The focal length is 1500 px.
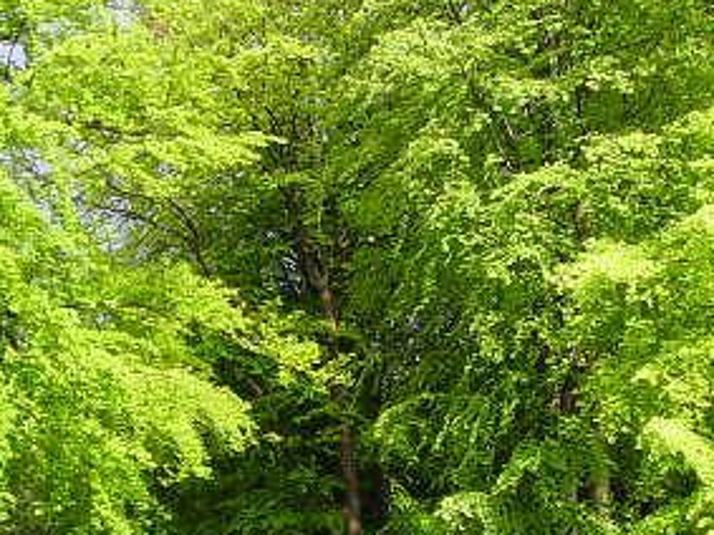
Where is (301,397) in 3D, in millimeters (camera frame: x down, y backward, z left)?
(2931, -33811, 1254)

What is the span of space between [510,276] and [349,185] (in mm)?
8652

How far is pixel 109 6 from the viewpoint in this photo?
26.8m

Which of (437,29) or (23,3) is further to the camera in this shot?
(437,29)

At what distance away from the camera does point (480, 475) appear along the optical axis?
29.3 m

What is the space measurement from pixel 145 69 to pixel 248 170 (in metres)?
9.66

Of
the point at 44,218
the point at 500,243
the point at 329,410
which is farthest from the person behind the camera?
the point at 329,410

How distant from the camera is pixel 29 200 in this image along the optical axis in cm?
2319

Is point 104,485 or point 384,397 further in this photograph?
point 384,397

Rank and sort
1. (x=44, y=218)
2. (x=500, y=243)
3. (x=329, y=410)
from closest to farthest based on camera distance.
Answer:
1. (x=44, y=218)
2. (x=500, y=243)
3. (x=329, y=410)

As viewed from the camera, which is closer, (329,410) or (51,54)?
(51,54)

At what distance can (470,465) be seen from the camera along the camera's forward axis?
94.3ft

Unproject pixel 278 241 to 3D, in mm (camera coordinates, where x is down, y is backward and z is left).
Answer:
(-652, -37092, 1936)

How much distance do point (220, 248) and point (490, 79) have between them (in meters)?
10.2

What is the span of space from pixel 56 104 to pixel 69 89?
349 millimetres

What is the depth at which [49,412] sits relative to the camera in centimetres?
2369

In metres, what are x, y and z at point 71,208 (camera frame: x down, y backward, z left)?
(-0.94, -23.66, 4.51)

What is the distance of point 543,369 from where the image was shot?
3004 centimetres

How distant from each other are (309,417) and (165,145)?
35.6 feet

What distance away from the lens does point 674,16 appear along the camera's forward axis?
28635 mm

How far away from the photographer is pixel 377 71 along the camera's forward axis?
1181 inches

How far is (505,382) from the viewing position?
2924 cm

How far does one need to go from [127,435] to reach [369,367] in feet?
31.0
